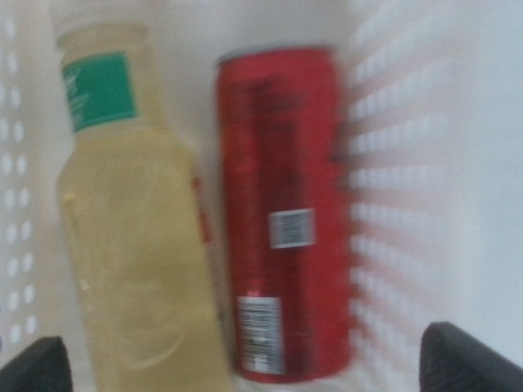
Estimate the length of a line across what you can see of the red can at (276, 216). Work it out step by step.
True span ≈ 5.3 cm
Opposite edges: (224, 220), (348, 211)
Span in the image = sqrt((348 - 224)^2 + (220 - 211)^2) = 124 px
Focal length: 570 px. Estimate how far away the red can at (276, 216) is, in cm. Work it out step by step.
Distance = focal length * true span / span in the image = 570 * 5.3 / 124 = 24.4 cm
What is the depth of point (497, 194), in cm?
28.8
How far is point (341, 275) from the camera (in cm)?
24.6
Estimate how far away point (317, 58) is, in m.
0.23
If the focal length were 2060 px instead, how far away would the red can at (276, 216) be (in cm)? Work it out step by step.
Distance = focal length * true span / span in the image = 2060 * 5.3 / 124 = 88.0 cm
